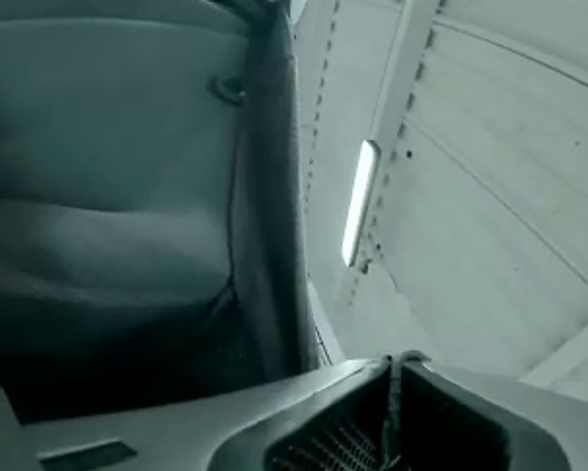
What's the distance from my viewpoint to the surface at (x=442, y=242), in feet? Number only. 6.0
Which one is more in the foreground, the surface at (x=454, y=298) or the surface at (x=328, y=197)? surface at (x=454, y=298)
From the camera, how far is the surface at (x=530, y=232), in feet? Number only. 3.7
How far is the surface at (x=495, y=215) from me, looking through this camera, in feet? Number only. 4.4
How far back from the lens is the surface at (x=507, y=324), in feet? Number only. 4.5
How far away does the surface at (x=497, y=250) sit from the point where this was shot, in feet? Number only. 4.5
